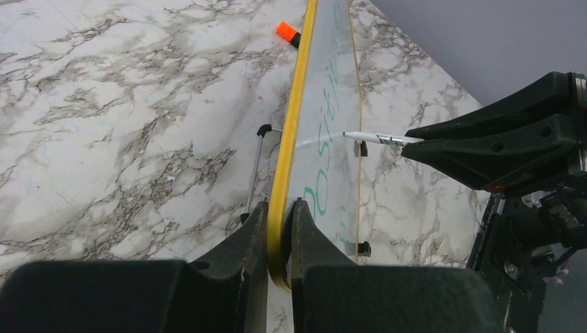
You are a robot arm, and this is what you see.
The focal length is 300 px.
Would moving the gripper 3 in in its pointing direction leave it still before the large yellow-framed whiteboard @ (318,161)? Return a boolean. false
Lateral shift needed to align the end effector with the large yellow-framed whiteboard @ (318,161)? From here, 2 cm to the right.
